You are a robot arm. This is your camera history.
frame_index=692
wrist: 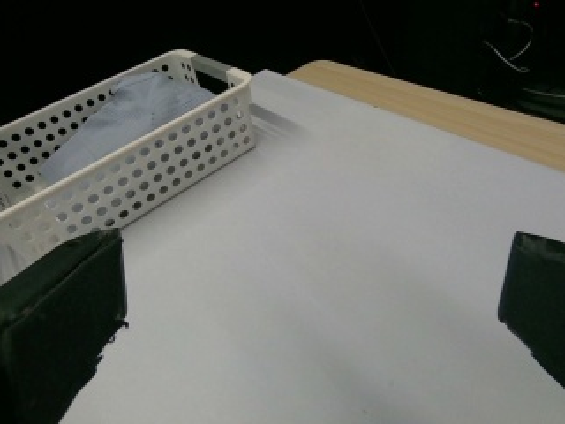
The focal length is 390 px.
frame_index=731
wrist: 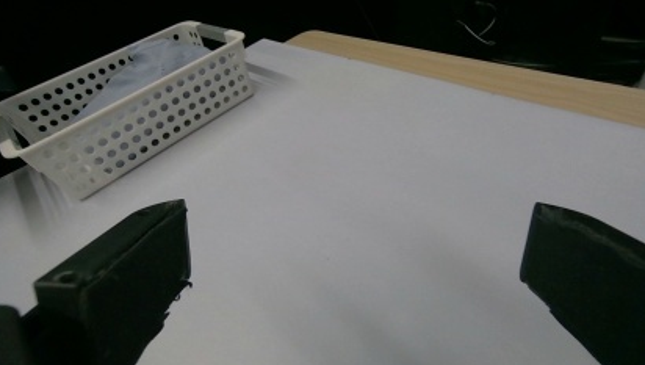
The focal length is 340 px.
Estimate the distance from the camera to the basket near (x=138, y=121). 35.6 cm
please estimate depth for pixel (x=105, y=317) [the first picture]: 7.3 cm
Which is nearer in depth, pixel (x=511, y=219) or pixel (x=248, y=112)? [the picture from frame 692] pixel (x=511, y=219)
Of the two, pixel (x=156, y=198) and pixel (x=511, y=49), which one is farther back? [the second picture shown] pixel (x=511, y=49)
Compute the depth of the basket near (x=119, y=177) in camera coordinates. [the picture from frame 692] 32.4 cm
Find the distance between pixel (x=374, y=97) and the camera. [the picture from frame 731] 38.5 cm
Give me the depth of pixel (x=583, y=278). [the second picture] 6.5 cm
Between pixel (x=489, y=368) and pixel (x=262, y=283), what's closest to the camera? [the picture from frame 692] pixel (x=489, y=368)
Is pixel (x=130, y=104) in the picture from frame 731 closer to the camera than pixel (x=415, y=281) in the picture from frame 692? no
